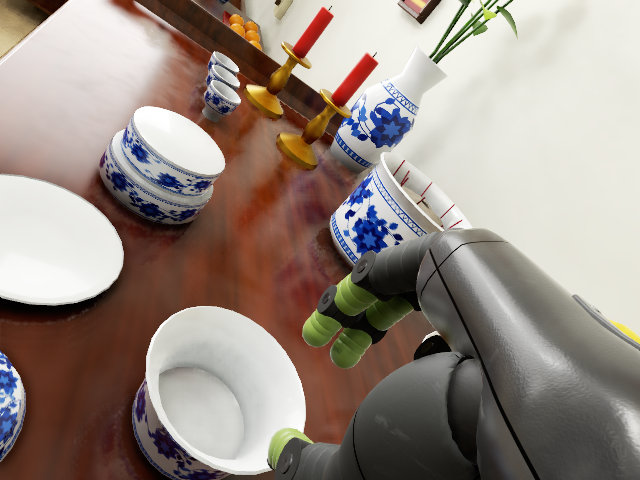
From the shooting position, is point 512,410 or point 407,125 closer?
point 512,410

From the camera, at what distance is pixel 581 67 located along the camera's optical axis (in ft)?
2.216

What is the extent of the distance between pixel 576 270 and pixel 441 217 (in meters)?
0.179

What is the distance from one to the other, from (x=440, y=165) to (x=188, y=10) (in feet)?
1.761

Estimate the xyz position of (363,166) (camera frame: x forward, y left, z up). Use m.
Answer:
(0.858, -0.085, 0.143)

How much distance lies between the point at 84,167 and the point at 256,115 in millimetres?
397

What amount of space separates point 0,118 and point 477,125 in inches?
28.20

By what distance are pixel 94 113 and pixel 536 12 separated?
0.775 m

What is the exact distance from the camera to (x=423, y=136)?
3.023 feet

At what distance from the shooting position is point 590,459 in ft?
0.212

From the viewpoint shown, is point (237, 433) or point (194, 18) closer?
point (237, 433)

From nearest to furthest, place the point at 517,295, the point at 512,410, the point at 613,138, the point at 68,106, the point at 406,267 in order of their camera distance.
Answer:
1. the point at 512,410
2. the point at 517,295
3. the point at 406,267
4. the point at 68,106
5. the point at 613,138

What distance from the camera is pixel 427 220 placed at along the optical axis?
0.490 m

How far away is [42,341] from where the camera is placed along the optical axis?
254 millimetres

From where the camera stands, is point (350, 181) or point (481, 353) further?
point (350, 181)

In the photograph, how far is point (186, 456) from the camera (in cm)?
22.3

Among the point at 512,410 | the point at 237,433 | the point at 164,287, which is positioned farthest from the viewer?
the point at 164,287

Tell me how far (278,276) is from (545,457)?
0.392 meters

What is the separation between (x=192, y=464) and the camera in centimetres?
22.7

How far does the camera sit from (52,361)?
25.0 centimetres

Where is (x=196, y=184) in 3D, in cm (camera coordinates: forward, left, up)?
(37.6, 10.5, 4.7)

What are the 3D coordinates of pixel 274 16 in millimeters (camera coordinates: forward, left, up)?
(2477, 256, 1256)

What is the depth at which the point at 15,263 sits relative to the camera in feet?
0.894
